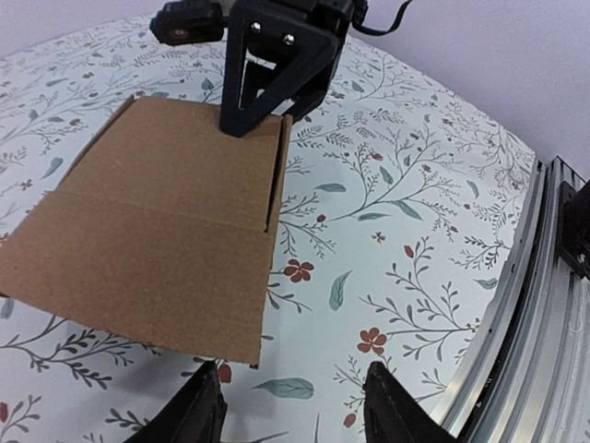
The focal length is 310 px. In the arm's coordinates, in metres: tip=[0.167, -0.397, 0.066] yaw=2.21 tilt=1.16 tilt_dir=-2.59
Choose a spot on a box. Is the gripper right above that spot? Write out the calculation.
Box: pixel (148, 248)
Spot straight below the gripper: (267, 403)
Error right in the picture ≈ -0.054 m
Error up in the picture ≈ 0.039 m
Picture right, in the arm's axes = (cos(yaw), sin(yaw)) = (cos(2.21), sin(2.21)) = (-0.597, 0.803)
Picture up, in the arm's axes = (-sin(yaw), cos(yaw)) = (-0.803, -0.597)
Move = error right × picture right + error up × picture up = -0.054 × (-0.597, 0.803) + 0.039 × (-0.803, -0.597) = (0.001, -0.067) m
Target = tip + move = (0.167, -0.397) + (0.001, -0.067) = (0.168, -0.464) m
Distance to move = √(0.001² + (-0.067)²) = 0.067 m
Lined up (within 0.02 m)? 0.067 ≥ 0.02, so no
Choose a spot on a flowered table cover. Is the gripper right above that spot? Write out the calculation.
Flowered table cover: pixel (407, 185)
Spot straight below the gripper: (267, 403)
Error right in the picture ≈ 0.118 m
Error up in the picture ≈ 0.182 m
Picture right, in the arm's axes = (cos(yaw), sin(yaw)) = (cos(2.21), sin(2.21)) = (-0.597, 0.803)
Picture up, in the arm's axes = (-sin(yaw), cos(yaw)) = (-0.803, -0.597)
Move = error right × picture right + error up × picture up = 0.118 × (-0.597, 0.803) + 0.182 × (-0.803, -0.597) = (-0.217, -0.014) m
Target = tip + move = (0.167, -0.397) + (-0.217, -0.014) = (-0.050, -0.411) m
Distance to move = √((-0.217)² + (-0.014)²) = 0.217 m
Lined up (within 0.02 m)? 0.217 ≥ 0.02, so no
